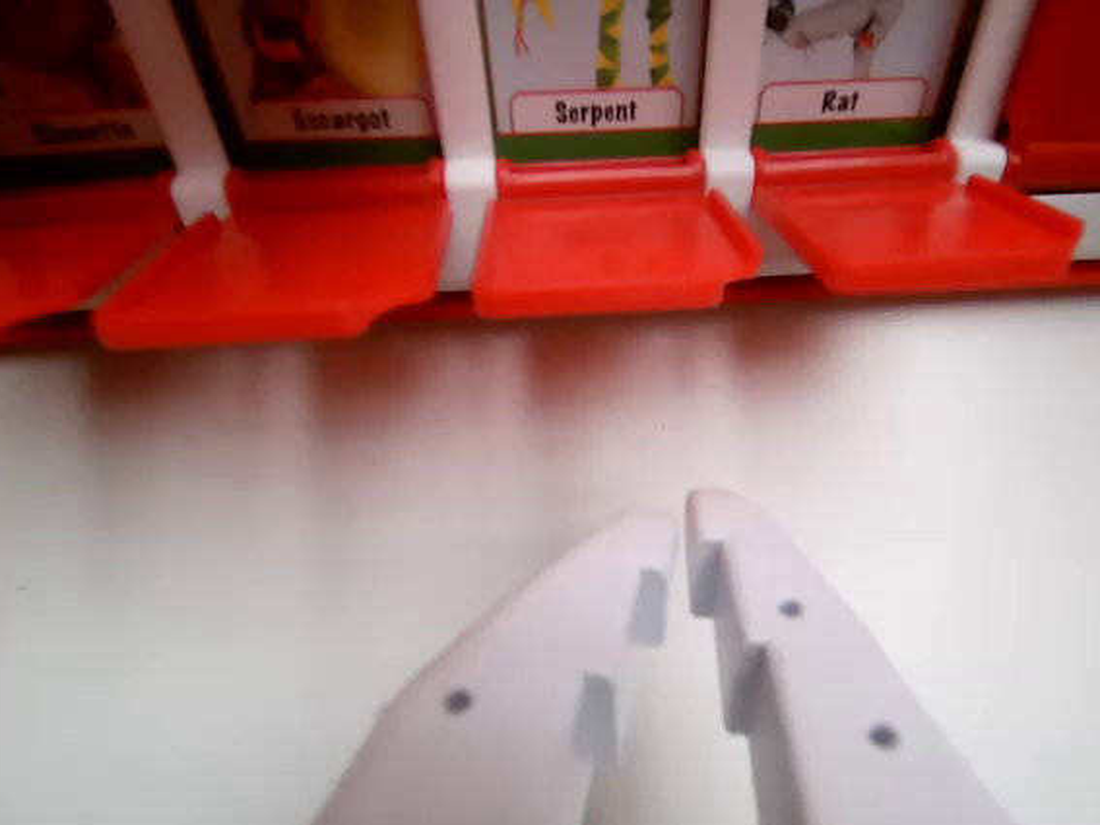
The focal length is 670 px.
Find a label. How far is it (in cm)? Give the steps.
Position in the image: (647, 107)
Opposite edges: (510, 113), (681, 107)
Size in the image = sqrt((681 - 510)**2 + (113 - 107)**2) = 171 px
Actual size ~ 2.1 cm
Depth = focal length * actual size / size in the image = 670 * 2.1 / 171 = 8.2 cm
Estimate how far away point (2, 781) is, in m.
0.09
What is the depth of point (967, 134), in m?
0.09
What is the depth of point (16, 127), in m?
0.08
